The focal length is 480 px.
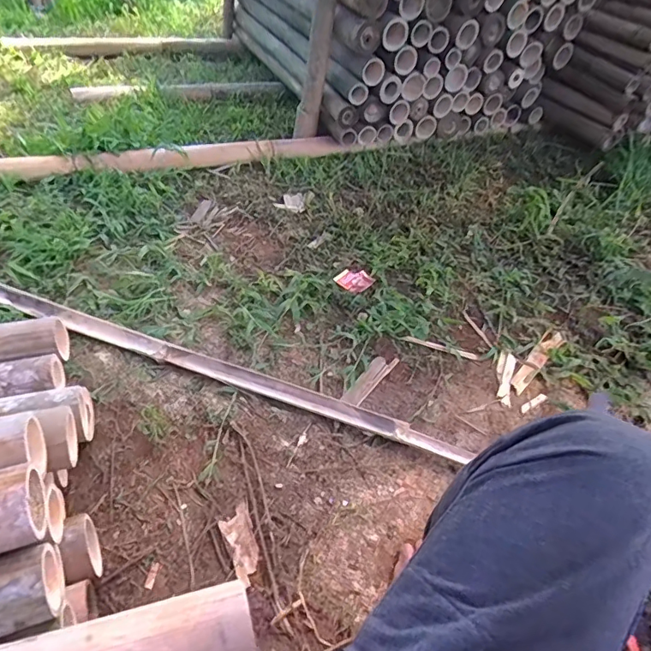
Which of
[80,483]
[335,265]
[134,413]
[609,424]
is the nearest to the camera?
[609,424]

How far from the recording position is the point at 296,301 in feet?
3.488

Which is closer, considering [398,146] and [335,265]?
[335,265]

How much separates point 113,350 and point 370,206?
0.819 m

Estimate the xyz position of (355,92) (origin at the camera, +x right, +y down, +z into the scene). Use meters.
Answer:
(0.092, -0.705, 1.466)

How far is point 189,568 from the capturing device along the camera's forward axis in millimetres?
691

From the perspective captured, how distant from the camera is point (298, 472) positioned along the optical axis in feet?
2.680

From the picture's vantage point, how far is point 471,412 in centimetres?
96.3

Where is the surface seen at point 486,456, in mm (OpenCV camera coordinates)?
(155, 126, 465)

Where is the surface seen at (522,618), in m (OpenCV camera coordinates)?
(0.144, 0.214, 0.353)

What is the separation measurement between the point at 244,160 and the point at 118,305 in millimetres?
682

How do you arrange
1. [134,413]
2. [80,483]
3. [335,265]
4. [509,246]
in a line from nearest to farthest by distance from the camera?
[80,483]
[134,413]
[335,265]
[509,246]

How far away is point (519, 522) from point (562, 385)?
2.495ft

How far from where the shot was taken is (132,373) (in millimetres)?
902

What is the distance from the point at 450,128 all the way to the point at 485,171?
0.204 m

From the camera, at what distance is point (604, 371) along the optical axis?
1091 mm

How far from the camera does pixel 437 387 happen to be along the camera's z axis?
0.996 m

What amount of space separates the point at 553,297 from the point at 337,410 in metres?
0.712

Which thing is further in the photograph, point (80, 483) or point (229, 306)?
point (229, 306)

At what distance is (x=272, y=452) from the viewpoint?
834mm

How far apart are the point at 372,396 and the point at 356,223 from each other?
0.563 metres

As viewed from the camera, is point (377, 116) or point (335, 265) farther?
point (377, 116)

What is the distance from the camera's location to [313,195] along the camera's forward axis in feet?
4.534
